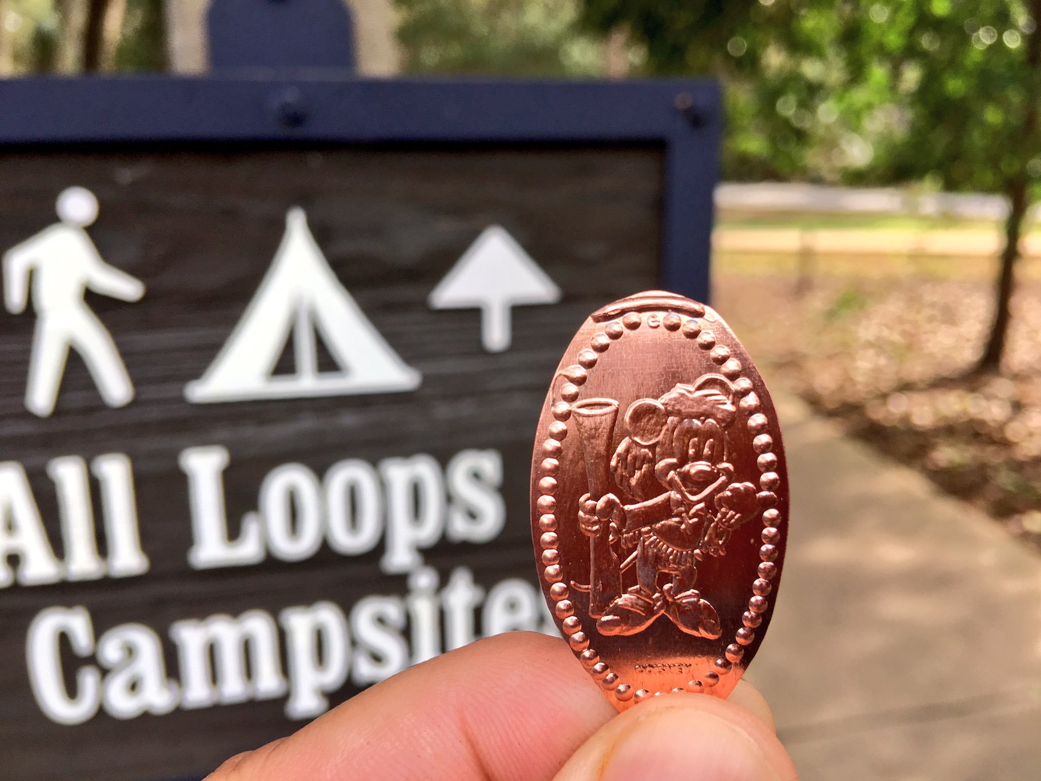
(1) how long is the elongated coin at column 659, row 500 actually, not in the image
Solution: That's around 1.3 inches.
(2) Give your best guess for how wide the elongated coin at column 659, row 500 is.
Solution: That'd be about 0.8 inches.
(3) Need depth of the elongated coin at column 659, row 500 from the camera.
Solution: It's 3.8 inches away.
